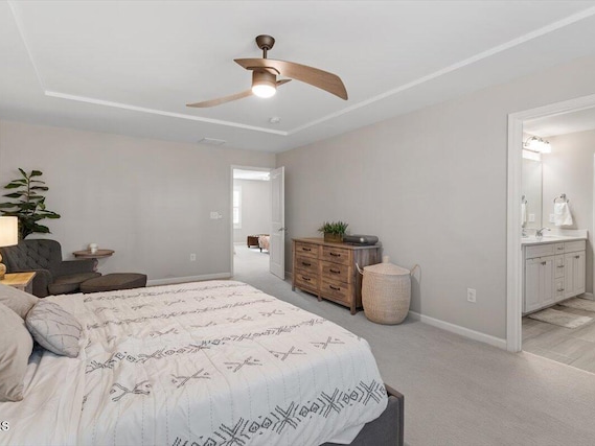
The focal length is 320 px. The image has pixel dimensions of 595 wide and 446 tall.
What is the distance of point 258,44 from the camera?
237 cm

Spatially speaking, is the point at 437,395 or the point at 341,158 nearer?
the point at 437,395

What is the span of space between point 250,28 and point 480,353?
3.19 metres

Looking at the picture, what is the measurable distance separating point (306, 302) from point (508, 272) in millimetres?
2501

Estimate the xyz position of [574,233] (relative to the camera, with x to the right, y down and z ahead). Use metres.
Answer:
(3.95, 0.15, 4.48)

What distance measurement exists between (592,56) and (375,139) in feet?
7.30

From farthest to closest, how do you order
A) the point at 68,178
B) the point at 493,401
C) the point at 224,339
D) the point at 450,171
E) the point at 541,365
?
the point at 68,178, the point at 450,171, the point at 541,365, the point at 493,401, the point at 224,339

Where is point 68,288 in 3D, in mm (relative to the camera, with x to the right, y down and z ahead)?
(-2495, 719, 3637)

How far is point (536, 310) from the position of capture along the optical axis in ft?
12.6

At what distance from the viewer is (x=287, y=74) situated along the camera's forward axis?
219 cm

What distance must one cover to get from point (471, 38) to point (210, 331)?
258 cm

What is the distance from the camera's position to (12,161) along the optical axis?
14.6 feet

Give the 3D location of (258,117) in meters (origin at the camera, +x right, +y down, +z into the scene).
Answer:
(-0.50, -1.39, 4.28)

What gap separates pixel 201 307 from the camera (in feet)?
7.04

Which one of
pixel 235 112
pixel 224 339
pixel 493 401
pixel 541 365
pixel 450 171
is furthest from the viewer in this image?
pixel 235 112

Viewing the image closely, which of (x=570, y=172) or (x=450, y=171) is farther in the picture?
(x=570, y=172)

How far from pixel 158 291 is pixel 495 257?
2957 millimetres

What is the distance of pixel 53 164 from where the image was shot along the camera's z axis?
4694mm

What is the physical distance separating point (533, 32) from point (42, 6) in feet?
10.5

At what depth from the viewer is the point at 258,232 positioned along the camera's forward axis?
1189cm

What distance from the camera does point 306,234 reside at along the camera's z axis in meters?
5.78

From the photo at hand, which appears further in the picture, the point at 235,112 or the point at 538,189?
the point at 538,189

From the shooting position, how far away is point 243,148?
616 cm
